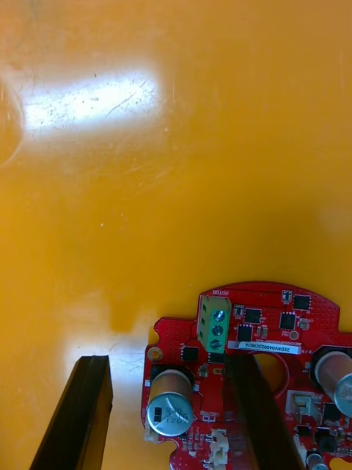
Operator: What's your best estimate of how long the green terminal block at 214,317 is (mm)?
Robot: 21
Operator: For a two-finger grasp, how wide is the silver cylindrical component at 170,399 (mm)?
Robot: 14
Operator: distance from camera to the red circuit board at 319,322 (mm)?
Robot: 111
Operator: How wide should I open the fingers to get around the green terminal block at 214,317 (mm)?
Robot: 12
Operator: Tell me the distance between the camera and the silver cylindrical component at 170,399. [mm]
Robot: 96
